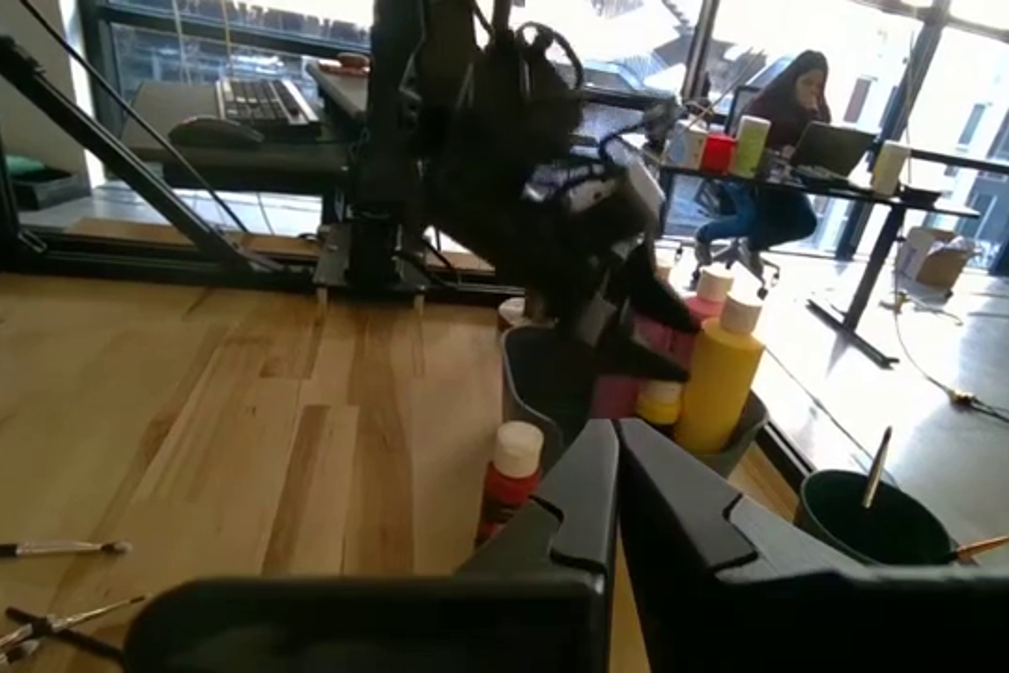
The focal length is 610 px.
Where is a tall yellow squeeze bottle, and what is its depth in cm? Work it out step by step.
Location: (727, 354)
Opposite edges: (691, 364), (749, 385)
Apparent size = √((749 - 691)² + (385 - 364)²) = 62 px
True size ≈ 4.5 cm
Depth = focal length · true size / apparent size = 610 · 4.5 / 62 = 44.3 cm
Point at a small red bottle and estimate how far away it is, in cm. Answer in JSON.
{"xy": [511, 477], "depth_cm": 35.4}
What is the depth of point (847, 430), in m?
2.32
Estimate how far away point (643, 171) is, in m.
0.38
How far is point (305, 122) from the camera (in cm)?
103.9
